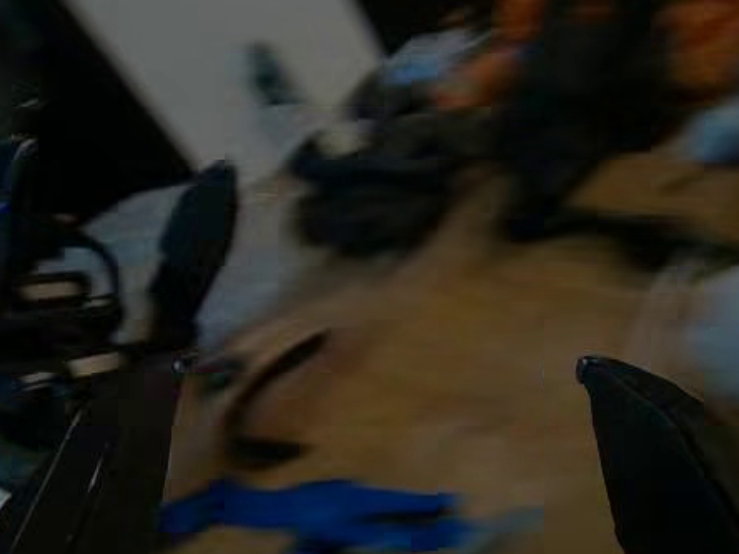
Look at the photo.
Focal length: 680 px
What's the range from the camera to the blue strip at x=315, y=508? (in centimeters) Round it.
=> 27 centimeters
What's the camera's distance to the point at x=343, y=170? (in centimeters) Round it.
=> 42 centimeters
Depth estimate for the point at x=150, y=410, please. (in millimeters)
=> 88 millimeters
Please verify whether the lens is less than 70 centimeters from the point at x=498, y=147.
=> yes
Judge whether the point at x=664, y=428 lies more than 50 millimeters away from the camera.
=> yes
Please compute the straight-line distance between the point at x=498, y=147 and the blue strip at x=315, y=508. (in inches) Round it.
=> 9 inches
